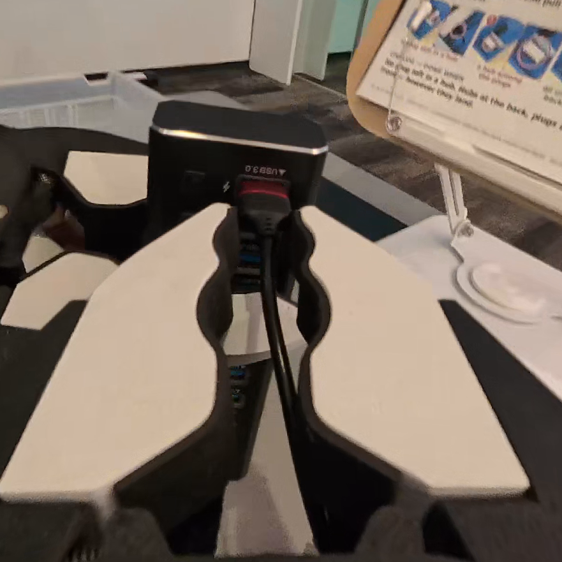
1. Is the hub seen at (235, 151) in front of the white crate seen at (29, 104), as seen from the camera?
yes
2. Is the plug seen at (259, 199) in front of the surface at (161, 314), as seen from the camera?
no
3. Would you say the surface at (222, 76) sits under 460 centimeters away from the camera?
yes
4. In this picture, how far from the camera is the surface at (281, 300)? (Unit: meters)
0.163 meters or so.
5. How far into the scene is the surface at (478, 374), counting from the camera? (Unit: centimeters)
8.2 centimeters, roughly.
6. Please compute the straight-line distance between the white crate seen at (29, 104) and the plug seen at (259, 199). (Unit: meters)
Close to 0.413 meters.
